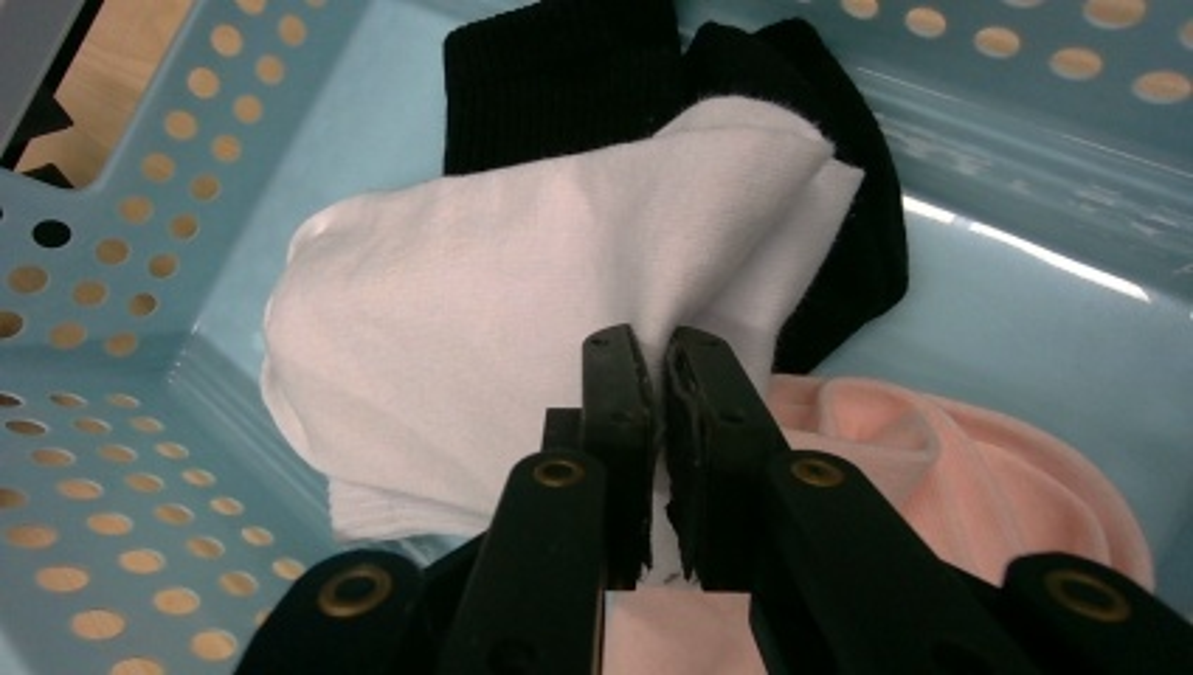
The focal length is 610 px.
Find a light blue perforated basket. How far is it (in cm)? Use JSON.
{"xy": [164, 513], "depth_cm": 16.0}
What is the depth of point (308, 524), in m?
0.186
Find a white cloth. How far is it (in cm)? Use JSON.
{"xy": [454, 279], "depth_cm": 12.2}
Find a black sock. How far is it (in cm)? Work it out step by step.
Pixel: (561, 68)
Edge pixels: (448, 98), (675, 55)
Span in the image = √((675 - 448)² + (98 - 55)²) = 231 px
Physical span ≈ 6.5 cm
Distance from the camera = focal length · physical span / span in the image = 610 · 6.5 / 231 = 17.2 cm
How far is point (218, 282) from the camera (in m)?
0.218
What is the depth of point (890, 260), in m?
0.133
